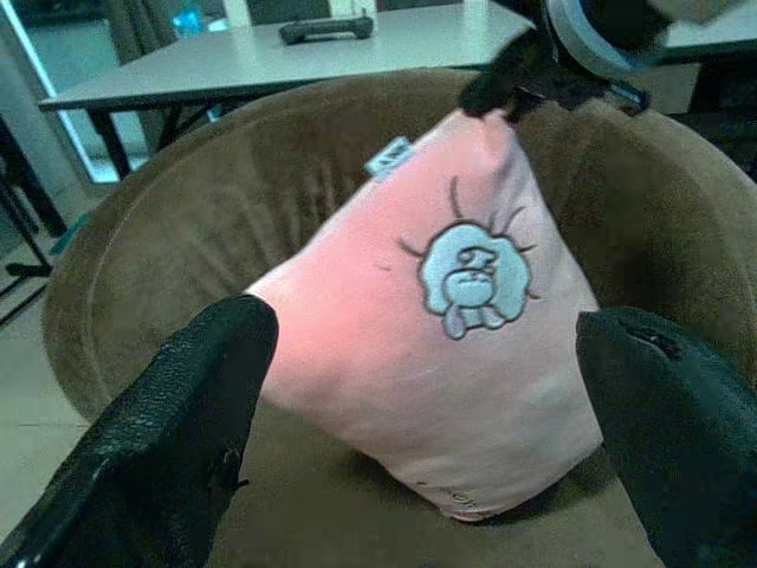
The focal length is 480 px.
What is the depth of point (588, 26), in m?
0.256
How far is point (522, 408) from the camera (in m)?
0.371
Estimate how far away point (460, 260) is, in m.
0.316
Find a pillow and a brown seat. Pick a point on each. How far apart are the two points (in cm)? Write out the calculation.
Pillow: at (429, 304), depth ≈ 32.0 cm
Brown seat: at (655, 212), depth ≈ 50.3 cm
Gap in the image plane ≈ 27.1 cm
Depth gap = 50.3 − 32.0 = 18.3 cm
Total distance = √(gap in the image plane² + depth gap²) = √(27.1² + 18.3²) = 32.7 cm
